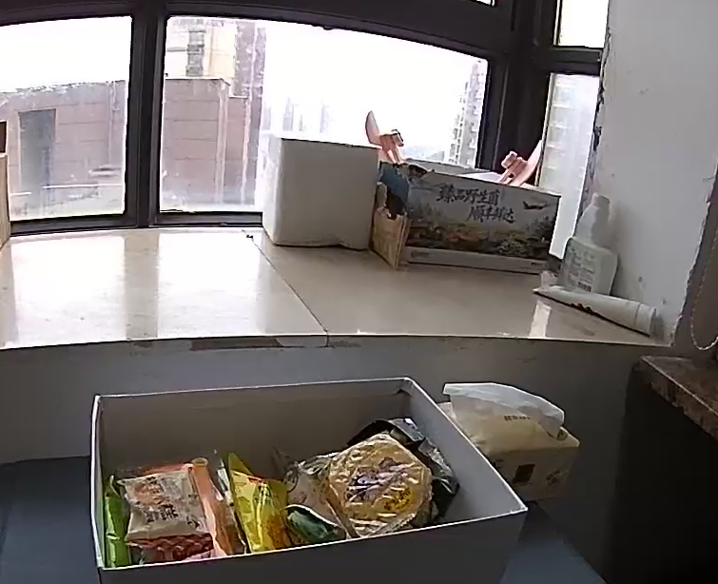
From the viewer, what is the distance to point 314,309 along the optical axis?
678 millimetres

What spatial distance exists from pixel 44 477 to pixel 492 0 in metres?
1.184

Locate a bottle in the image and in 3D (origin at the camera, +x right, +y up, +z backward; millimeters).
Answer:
[590,248], at (379, 88, -918)

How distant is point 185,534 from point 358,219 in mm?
694

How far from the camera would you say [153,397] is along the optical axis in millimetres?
457

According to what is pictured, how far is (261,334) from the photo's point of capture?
1.917 feet

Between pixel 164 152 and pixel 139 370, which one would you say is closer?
pixel 139 370

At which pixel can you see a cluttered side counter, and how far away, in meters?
(716, 399), 0.676 meters

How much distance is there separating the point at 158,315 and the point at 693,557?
123.6cm

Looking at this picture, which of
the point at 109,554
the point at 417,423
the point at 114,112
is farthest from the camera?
the point at 114,112

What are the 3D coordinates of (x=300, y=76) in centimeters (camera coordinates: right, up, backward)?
(-9.8, 42.4, -108.4)

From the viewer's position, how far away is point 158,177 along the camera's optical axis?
103.2 centimetres

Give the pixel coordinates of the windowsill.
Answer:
(142, 284)

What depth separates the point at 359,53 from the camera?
1.108 m

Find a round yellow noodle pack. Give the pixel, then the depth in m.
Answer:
[382,482], 0.429 m

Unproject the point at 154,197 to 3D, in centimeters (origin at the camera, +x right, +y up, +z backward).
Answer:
(-36.7, 18.9, -103.4)

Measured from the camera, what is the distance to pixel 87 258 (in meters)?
0.800

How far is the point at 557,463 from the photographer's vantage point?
570mm

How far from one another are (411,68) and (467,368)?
72.9 cm

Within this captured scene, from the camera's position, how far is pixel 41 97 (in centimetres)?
91.7

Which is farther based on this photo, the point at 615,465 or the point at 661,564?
the point at 661,564
